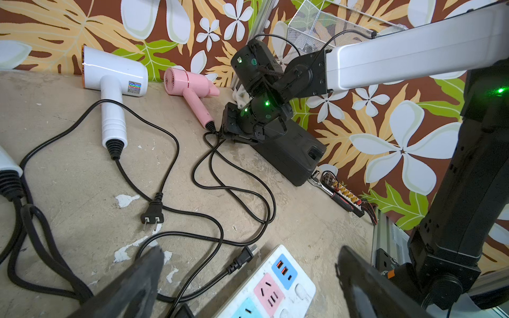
1. Which way along the left-right axis of the frame is the loose plug at column 242, row 257 from the hand?
left
2. to avoid bumping into the black case at column 292, row 154, should the gripper go left or right?
left
3. If the robot picked up the loose plug at column 242, row 257, which way would it have to carry it in the image to reach the black case at column 292, row 154, down or up?
up
4. With the camera as the reference point, is the black case at column 292, row 154 farther or closer than the loose plug at column 242, row 257?
farther
